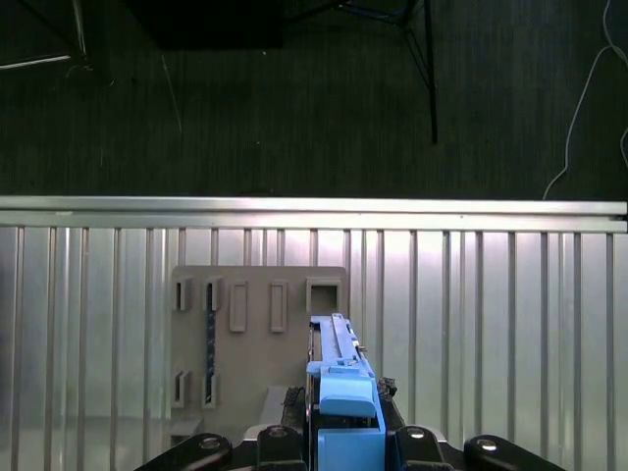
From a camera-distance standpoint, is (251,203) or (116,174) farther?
(116,174)

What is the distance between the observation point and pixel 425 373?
0.458m

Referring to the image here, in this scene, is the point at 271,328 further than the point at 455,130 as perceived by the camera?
No

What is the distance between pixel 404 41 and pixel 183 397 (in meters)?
1.206

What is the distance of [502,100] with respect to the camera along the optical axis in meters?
1.210

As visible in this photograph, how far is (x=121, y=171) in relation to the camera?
1.236 meters

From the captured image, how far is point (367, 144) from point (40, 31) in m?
1.127

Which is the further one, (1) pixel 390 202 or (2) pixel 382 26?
(2) pixel 382 26

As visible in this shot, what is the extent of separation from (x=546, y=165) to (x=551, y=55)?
0.353 meters

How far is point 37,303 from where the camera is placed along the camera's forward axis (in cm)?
46.0

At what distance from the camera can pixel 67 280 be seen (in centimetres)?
46.1

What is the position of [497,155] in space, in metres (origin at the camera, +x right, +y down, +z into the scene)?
(0.572, -0.262, 1.206)

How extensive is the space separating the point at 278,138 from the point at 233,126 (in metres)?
0.150

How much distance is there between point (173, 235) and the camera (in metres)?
0.461

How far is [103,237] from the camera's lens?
1.512ft

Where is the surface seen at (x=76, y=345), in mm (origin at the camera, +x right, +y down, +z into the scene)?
(-284, 127, 460)

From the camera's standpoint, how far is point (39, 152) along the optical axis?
1243 mm

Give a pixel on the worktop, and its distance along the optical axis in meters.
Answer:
(511, 323), 0.458 meters
